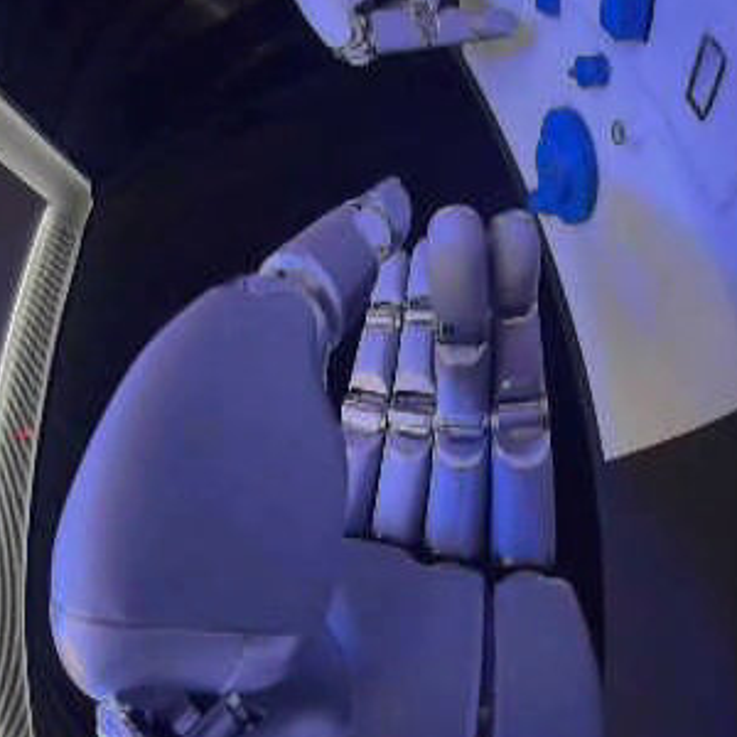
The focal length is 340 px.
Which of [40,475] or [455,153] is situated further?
[40,475]

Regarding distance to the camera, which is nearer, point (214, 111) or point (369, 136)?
point (369, 136)

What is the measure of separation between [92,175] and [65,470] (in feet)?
4.041

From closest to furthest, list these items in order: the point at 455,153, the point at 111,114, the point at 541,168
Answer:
the point at 541,168 → the point at 455,153 → the point at 111,114

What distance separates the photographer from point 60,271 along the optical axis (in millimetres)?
1122

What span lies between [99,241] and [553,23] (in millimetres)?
1678

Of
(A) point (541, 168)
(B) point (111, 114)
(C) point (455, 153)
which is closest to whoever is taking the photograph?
(A) point (541, 168)

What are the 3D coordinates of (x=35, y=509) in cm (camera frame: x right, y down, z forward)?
(-152.5, 59.2, 97.5)

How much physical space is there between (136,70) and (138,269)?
2.224ft

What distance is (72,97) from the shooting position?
32.77 inches

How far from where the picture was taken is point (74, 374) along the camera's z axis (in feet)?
3.198

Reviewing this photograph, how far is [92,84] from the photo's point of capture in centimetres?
82.8

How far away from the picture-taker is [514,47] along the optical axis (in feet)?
0.639

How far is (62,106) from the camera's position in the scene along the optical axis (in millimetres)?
845

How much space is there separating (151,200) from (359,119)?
0.869 m

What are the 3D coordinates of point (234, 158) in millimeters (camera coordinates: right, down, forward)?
(-432, -564, 939)

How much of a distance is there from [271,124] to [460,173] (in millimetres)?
644

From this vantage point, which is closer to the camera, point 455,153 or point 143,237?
point 455,153

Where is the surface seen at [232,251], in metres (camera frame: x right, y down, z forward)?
(-0.379, -0.263, 0.842)

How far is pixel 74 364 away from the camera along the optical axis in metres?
0.988

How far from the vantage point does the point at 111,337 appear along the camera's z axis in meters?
0.932

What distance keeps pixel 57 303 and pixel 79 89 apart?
33.34 inches

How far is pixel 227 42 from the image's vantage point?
0.877 meters
